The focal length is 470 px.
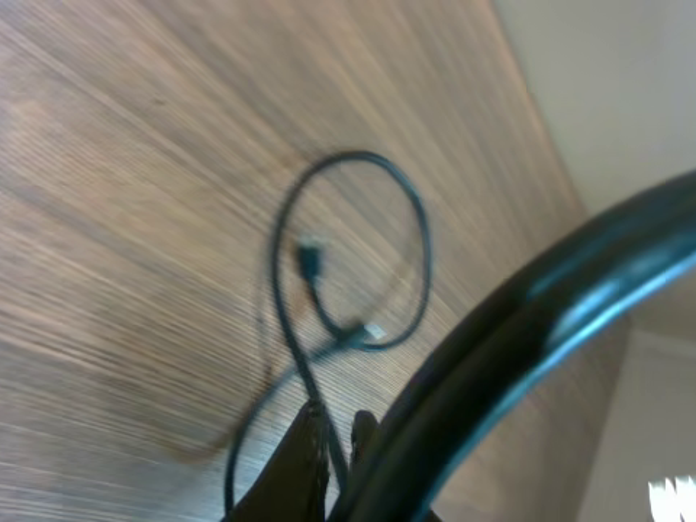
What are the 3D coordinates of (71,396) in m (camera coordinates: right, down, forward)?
(-0.123, 0.061, 0.207)

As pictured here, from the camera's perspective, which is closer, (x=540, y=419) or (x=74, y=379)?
(x=74, y=379)

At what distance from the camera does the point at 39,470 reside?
20.2 centimetres

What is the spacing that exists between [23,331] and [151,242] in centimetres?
6.4

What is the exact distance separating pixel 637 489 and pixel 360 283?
701 mm

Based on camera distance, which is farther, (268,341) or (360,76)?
(360,76)

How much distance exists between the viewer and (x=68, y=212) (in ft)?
0.647

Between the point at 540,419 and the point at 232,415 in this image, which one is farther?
the point at 540,419

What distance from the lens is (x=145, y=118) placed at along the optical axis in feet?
0.703

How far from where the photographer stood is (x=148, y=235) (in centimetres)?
22.2

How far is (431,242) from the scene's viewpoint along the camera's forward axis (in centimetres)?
38.2

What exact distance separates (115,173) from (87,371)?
9.1cm

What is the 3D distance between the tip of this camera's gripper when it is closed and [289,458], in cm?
2.8

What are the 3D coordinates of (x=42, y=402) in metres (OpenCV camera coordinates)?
(-0.132, 0.061, 0.199)

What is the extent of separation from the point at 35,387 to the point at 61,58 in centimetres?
13.8

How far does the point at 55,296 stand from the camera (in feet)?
0.648

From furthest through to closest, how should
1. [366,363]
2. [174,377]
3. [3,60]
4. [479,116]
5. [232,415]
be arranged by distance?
[479,116]
[366,363]
[232,415]
[174,377]
[3,60]

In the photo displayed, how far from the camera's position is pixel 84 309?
206 mm

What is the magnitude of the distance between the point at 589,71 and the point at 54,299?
0.454m

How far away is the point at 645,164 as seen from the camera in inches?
19.56

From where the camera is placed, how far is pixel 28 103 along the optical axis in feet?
0.598

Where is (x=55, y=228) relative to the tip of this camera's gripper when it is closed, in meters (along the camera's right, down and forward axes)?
(-0.120, -0.048, 0.099)

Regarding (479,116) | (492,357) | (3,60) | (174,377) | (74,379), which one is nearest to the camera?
(492,357)

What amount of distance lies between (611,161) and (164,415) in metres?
0.506

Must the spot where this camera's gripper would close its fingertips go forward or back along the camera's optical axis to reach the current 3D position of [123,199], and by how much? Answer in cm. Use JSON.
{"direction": "forward", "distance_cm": 11.7}

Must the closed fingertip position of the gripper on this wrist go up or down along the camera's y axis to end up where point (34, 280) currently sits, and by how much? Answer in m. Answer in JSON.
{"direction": "up", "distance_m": 0.026}

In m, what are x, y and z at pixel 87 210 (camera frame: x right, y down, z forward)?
(-0.113, -0.022, 0.202)
